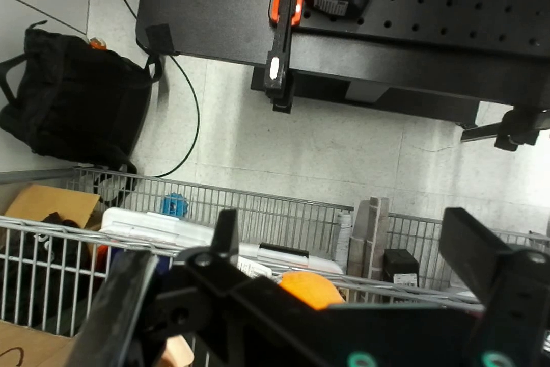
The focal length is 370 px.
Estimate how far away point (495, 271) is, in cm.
12.5
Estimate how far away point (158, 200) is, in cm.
118.6
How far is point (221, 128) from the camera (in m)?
1.18
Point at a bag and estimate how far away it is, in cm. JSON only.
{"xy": [74, 113], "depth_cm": 87.0}
